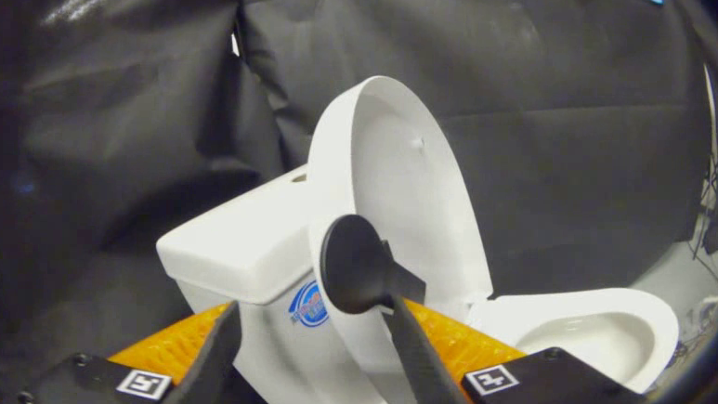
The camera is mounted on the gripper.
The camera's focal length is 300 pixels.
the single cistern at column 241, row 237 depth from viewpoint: 167 mm.
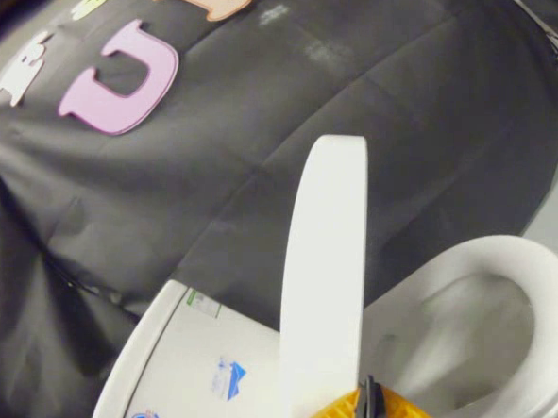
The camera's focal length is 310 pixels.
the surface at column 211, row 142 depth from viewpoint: 667 mm.
